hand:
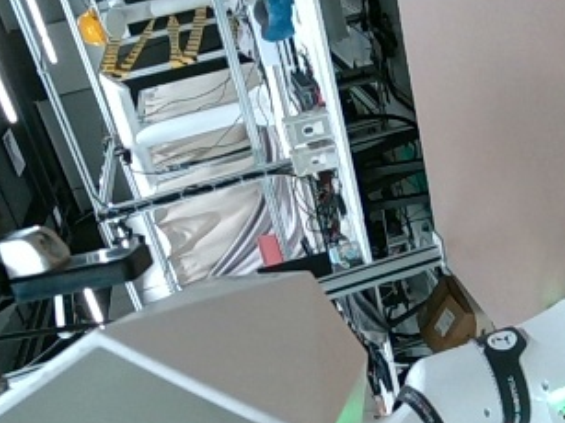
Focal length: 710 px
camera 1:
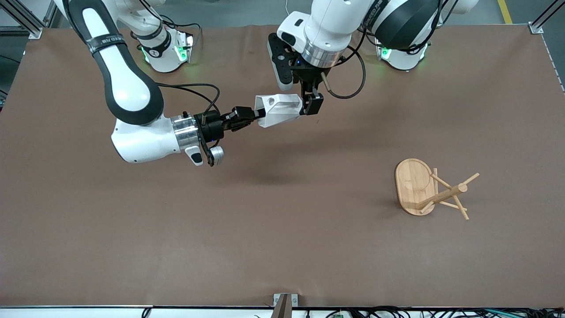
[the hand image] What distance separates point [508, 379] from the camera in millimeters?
Roughly 834 mm.
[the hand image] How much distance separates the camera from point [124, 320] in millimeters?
Around 158 mm.
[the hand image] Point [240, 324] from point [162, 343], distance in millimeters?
Roughly 21 mm in a straight line.
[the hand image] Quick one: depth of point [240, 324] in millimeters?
That's 165 mm.
